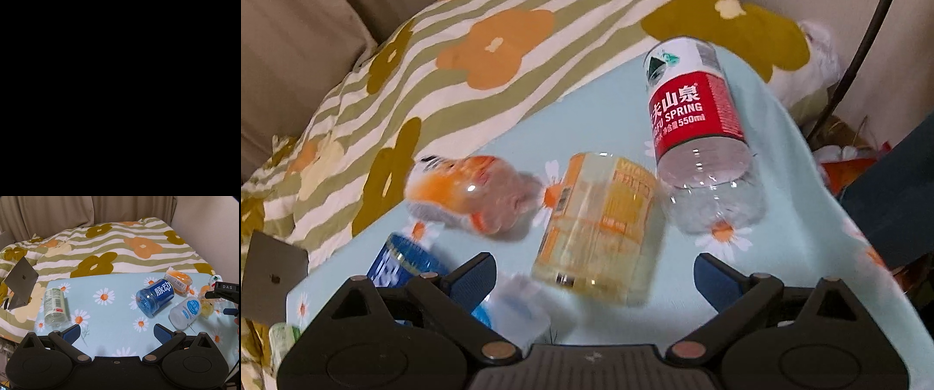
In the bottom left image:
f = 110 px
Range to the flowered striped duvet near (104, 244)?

78.5 cm.

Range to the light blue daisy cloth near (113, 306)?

30.4 cm.

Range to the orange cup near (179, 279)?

29.3 cm.

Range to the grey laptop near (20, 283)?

48.8 cm.

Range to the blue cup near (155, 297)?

24.8 cm.

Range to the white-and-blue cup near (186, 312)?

22.2 cm.

